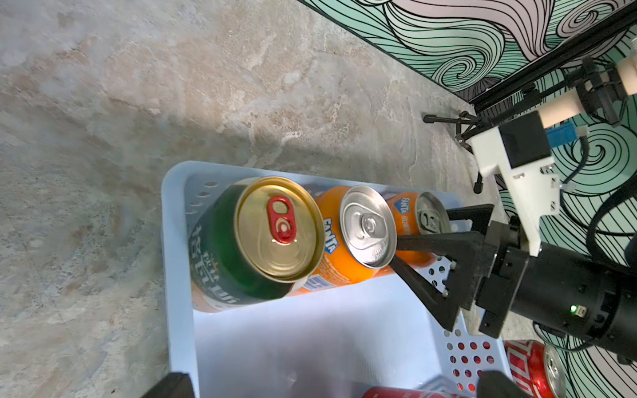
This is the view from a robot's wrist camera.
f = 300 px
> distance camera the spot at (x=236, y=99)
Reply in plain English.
I'd estimate 31.6 cm.
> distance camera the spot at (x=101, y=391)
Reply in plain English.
I'd estimate 18.3 cm.
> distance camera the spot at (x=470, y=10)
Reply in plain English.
I'd estimate 55.1 cm.
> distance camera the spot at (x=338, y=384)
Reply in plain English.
I'd estimate 27.7 cm.
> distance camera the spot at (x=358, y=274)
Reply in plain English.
I'd estimate 19.3 cm.
